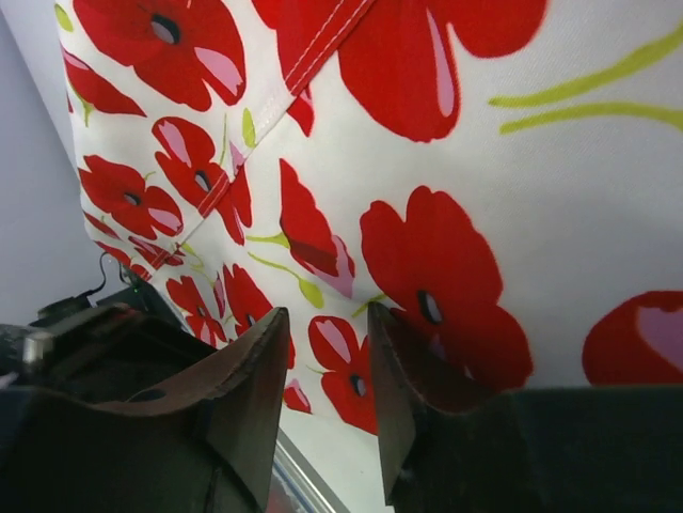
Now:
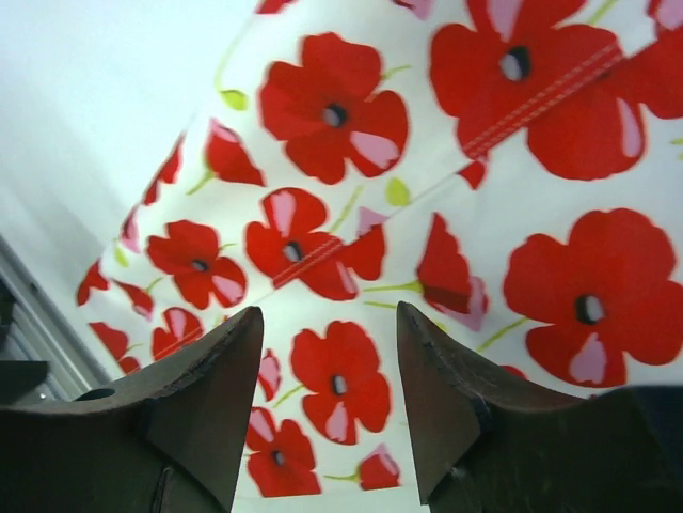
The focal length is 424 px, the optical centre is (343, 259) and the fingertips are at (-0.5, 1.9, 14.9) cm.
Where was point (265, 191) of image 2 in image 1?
[149, 121]
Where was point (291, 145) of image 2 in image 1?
[142, 70]
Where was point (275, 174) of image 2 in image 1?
[147, 103]
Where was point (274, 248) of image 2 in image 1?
[188, 178]
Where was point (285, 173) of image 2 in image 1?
[156, 101]
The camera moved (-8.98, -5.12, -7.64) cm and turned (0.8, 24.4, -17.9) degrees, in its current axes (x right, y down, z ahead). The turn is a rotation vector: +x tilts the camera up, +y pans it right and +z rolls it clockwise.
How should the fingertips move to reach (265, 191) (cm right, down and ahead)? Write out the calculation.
In image 1: (149, 121)
Lens distortion: small
Without the rotation = (149, 121) rotated by (-0.8, -24.4, 17.9) degrees = (-56, -23)
Disparity in x = -56 - 265 = -321 px
Pixels from centre = -56 - 343 = -399 px
Depth = (focal length * move right - pixels from centre * move ahead) / disparity = (424 * (-8.98) - (-399) * (-7.64)) / (-321) = (-3807.52 - 3048.36) / (-321) = -6855.88 / (-321) = 21.4 cm
Right of the camera = (x - centre x) * depth / focal length = (265 - 343) * 21.4 / 424 = -3.9 cm
Down from the camera = (y - centre y) * depth / focal length = (191 - 259) * 21.4 / 424 = -3.4 cm
From the fingertips = (right, down, depth) - fingertips = (-3.9, -3.4, 21.4) - (-0.5, 1.9, 14.9) = (-3.4, -5.3, 6.5) cm
Would the fingertips close on that exact spot? no
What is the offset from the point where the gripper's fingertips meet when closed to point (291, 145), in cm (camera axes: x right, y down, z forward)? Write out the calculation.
In image 1: (142, 70)
Lens distortion: small
Without the rotation = (142, 70) rotated by (-0.8, -24.4, 17.9) degrees = (-43, -89)
Disparity in x = -43 - 291 = -334 px
Pixels from centre = -43 - 343 = -386 px
Depth = (focal length * move right - pixels from centre * move ahead) / disparity = (424 * (-8.98) - (-386) * (-7.64)) / (-334) = (-3807.52 - 2949.04) / (-334) = -6756.56 / (-334) = 20.2 cm
Right of the camera = (x - centre x) * depth / focal length = (291 - 343) * 20.2 / 424 = -2.5 cm
Down from the camera = (y - centre y) * depth / focal length = (145 - 259) * 20.2 / 424 = -5.4 cm
From the fingertips = (right, down, depth) - fingertips = (-2.5, -5.4, 20.2) - (-0.5, 1.9, 14.9) = (-2.0, -7.3, 5.3) cm
Would the fingertips close on that exact spot? no
